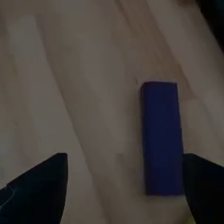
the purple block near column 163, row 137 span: 0.076 m.
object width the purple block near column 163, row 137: 0.025 m.
